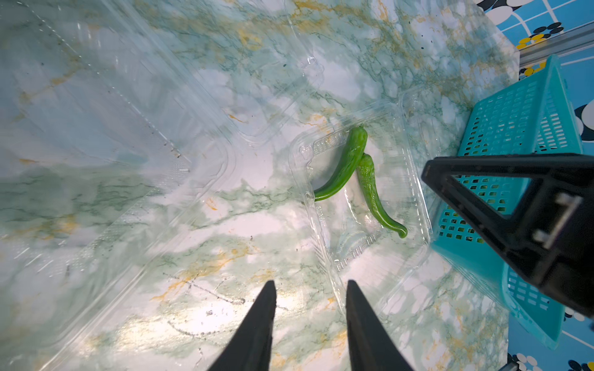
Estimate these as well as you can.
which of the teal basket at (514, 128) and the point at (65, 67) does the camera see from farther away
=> the teal basket at (514, 128)
